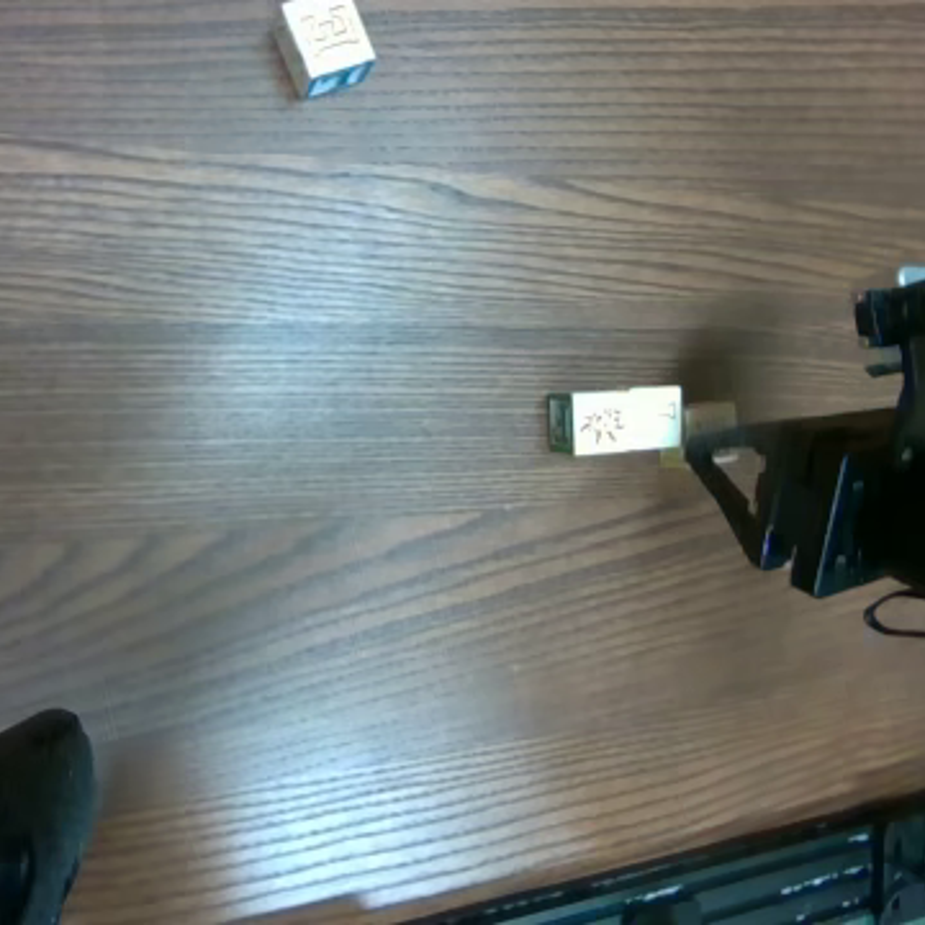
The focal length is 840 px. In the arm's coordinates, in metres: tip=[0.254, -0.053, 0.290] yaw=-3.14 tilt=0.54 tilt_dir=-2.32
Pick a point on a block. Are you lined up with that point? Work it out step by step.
Block: pixel (602, 422)
Spot straight below the gripper: (262, 492)
Offset right in the picture ≈ 0.154 m
Offset up in the picture ≈ 0.032 m
Picture right, in the arm's axes = (cos(yaw), sin(yaw)) = (cos(-3.14), sin(-3.14)) = (-1.000, -0.002)
Picture up, in the arm's axes = (-sin(yaw), cos(yaw)) = (0.002, -1.000)
Move = offset right · picture right + offset up · picture up = 0.154 · (-1.000, -0.002) + 0.032 · (0.002, -1.000) = (-0.154, -0.032) m
Goal = tip + move = (0.254, -0.053) + (-0.154, -0.032) = (0.100, -0.085) m
Distance to move = √((-0.154)² + (-0.032)²) = 0.157 m
Lined up (within 0.02 m)? 0.157 ≥ 0.02, so no
